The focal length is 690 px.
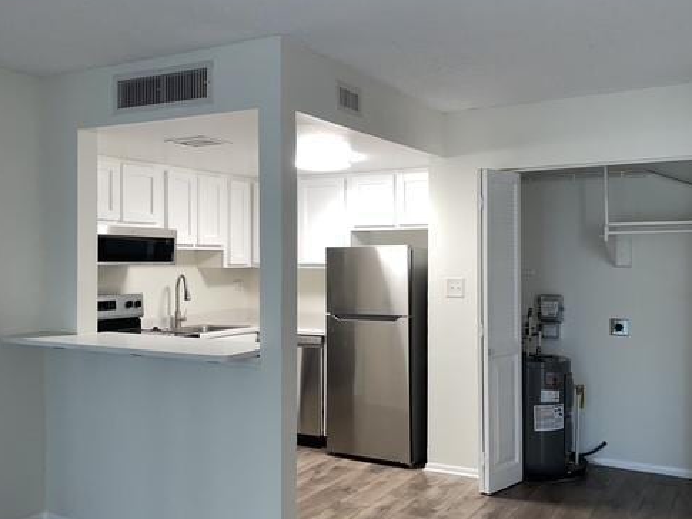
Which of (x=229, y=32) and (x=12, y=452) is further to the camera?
(x=12, y=452)

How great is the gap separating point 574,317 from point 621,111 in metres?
1.57

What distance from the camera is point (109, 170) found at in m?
4.65

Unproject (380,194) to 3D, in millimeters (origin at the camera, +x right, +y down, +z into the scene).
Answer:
(265, -498, 5305)

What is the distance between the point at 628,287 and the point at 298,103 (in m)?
2.80

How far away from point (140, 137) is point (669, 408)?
3.80 metres

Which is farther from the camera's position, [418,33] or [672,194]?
[672,194]

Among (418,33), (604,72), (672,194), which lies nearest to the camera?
(418,33)

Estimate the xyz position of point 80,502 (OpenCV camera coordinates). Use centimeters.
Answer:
(-142, 131, 380)

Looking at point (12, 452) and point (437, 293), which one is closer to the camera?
point (12, 452)

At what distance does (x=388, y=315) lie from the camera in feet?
16.0

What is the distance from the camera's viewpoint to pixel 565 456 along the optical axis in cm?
457

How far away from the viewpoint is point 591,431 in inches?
191

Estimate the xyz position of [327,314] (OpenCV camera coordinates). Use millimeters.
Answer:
(-134, 405, 5120)

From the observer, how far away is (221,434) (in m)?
3.30

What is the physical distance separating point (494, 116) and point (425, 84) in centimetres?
78

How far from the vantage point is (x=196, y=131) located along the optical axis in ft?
12.4

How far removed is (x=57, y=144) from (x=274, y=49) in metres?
1.51

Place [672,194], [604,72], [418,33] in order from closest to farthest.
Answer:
[418,33] < [604,72] < [672,194]

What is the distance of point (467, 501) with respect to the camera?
4155mm

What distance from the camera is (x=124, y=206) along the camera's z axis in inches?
188

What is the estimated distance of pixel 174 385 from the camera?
3.45m

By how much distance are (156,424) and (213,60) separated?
1.81 metres
